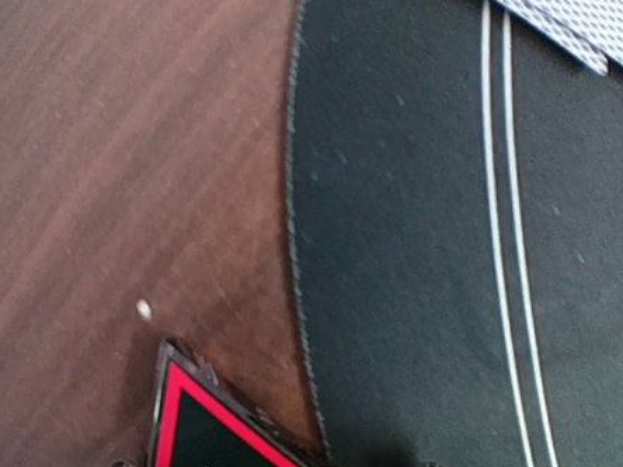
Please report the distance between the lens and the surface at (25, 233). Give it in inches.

3.8

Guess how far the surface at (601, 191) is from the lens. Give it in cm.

10.6

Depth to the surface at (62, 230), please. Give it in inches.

3.9

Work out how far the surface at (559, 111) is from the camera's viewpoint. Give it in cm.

10.7

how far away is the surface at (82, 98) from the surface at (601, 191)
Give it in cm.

13.1

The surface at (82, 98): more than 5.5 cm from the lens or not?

yes

